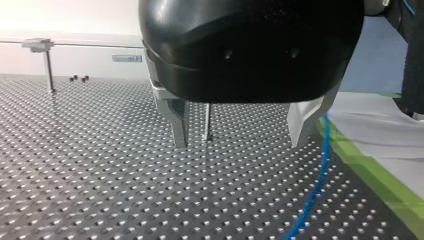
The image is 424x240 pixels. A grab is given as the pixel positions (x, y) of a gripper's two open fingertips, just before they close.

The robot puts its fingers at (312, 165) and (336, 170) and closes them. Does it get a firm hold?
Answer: Yes

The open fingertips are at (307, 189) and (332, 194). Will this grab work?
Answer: No

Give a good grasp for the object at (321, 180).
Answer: [[312, 170], [334, 175]]

